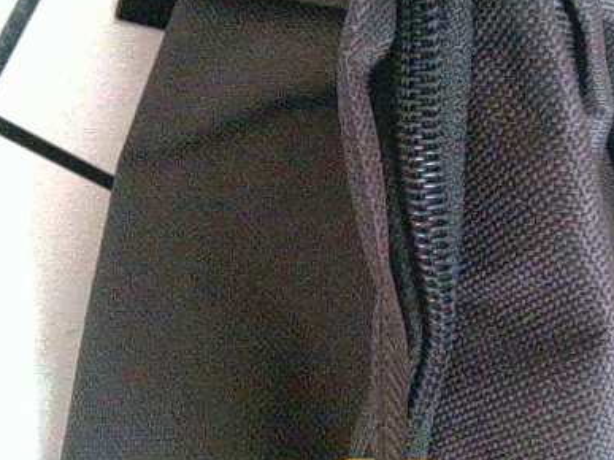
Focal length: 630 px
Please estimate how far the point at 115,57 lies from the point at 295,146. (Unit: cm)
5.4 cm

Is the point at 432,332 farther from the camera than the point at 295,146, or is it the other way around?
The point at 295,146

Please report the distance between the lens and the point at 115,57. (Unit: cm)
16.8 cm

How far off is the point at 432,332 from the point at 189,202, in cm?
7.5 cm

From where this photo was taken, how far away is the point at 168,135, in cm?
15.7 cm

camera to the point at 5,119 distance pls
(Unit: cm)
15.2 cm

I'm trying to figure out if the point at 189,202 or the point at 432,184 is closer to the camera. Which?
The point at 432,184

